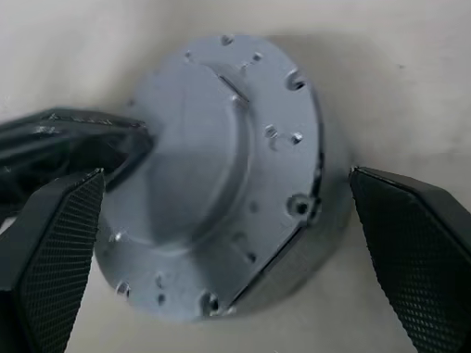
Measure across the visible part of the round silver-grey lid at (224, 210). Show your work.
Physical span ≈ 8.2 cm
Opposite edges: (209, 317), (251, 36)
Apparent span = sqrt((251 - 209)^2 + (317 - 36)^2) = 284 px
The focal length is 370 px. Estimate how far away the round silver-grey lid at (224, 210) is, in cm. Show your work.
Distance from the camera = focal length * physical span / apparent span = 370 * 8.2 / 284 = 10.7 cm
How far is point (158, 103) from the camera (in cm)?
12.5
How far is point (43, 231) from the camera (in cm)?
6.5
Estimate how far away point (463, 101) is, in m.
0.103
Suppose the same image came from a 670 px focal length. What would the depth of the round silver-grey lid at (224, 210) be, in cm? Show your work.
Distance from the camera = focal length * physical span / apparent span = 670 * 8.2 / 284 = 19.3 cm
